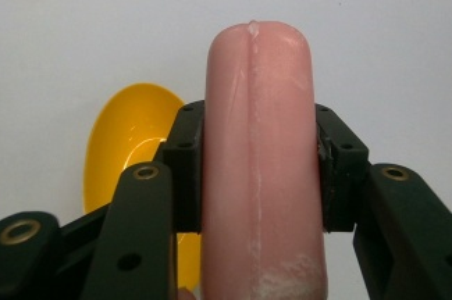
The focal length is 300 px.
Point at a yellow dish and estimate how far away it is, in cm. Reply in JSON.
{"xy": [132, 127], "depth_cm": 19.9}
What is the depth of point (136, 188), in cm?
7.1
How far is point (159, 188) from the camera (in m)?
0.071
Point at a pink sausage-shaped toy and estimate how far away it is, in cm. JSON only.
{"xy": [263, 263], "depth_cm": 7.1}
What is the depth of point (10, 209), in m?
0.206
